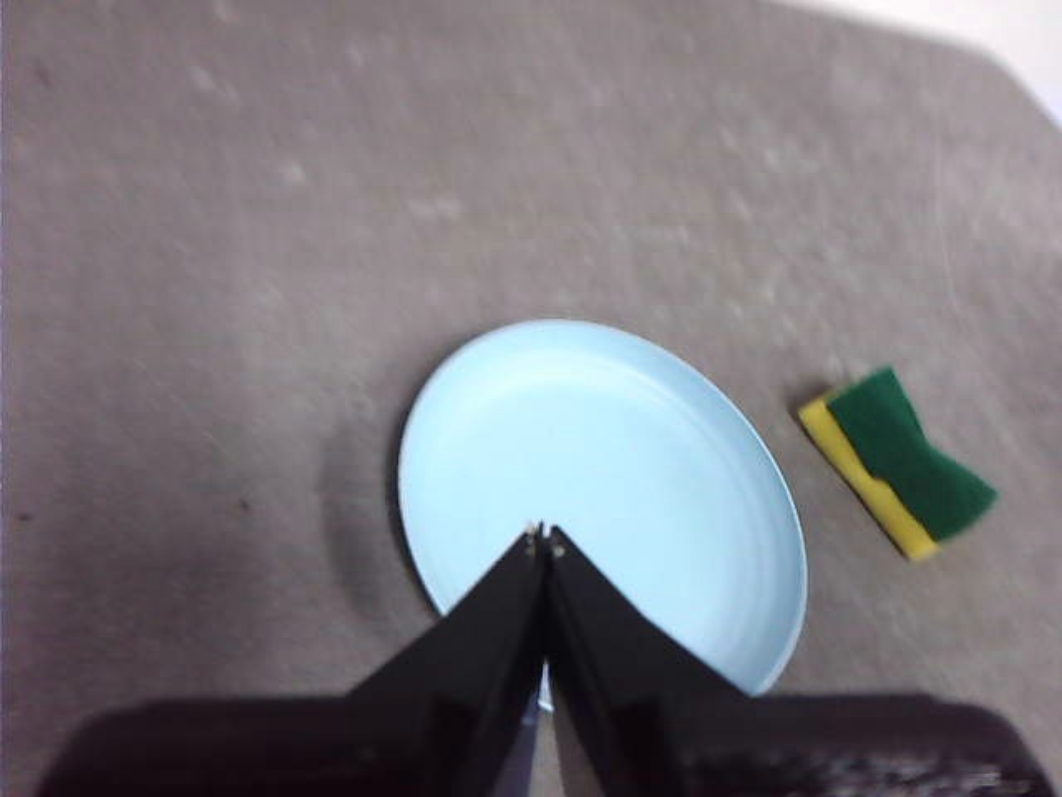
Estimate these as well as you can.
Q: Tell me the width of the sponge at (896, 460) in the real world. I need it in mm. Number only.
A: 50
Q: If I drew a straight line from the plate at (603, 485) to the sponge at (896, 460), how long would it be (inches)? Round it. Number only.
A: 7
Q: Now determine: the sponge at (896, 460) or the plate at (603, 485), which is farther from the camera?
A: sponge
